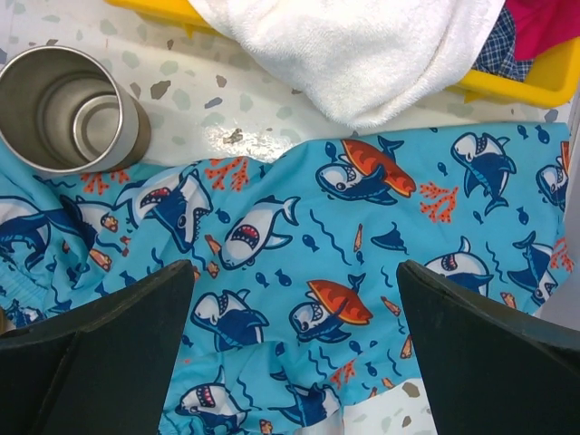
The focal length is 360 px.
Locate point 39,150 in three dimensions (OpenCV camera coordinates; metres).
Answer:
(-0.173, -0.048, 0.237)

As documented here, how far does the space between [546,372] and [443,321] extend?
4.2 centimetres

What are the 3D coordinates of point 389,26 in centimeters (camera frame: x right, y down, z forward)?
(5.8, -12.4, 22.4)

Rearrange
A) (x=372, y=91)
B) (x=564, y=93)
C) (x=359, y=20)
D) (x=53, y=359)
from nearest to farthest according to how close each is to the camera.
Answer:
(x=53, y=359) → (x=359, y=20) → (x=372, y=91) → (x=564, y=93)

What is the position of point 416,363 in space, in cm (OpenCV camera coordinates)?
(11.0, 12.9, 32.6)

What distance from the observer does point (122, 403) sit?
89mm

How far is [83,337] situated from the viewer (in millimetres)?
73

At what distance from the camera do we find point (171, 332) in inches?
4.83

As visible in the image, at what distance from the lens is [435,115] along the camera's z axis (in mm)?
335

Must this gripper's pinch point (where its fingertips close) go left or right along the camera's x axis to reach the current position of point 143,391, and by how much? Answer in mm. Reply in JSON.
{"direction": "left", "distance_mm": 43}

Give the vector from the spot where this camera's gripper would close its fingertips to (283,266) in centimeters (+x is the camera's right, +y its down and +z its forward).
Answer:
(-1.0, 1.7, 13.9)

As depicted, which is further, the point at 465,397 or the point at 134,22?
the point at 134,22

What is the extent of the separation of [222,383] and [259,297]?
7.7 centimetres

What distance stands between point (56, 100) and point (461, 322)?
29.7cm

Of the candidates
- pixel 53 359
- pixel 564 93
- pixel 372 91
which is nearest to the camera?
pixel 53 359

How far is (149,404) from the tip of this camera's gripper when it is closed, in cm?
7.1

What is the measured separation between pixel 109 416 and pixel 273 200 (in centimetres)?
22.8

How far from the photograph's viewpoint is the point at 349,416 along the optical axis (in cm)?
34.8

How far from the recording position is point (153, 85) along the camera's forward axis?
11.94 inches

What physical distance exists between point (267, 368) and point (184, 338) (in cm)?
7.2

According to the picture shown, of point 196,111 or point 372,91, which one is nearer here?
point 372,91

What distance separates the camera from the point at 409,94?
257 millimetres

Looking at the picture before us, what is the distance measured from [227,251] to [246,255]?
1.6 cm

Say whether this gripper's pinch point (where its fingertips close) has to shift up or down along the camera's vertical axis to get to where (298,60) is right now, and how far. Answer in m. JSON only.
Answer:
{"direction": "up", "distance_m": 0.126}

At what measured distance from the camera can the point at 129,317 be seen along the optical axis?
9.2 cm

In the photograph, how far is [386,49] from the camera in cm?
23.3
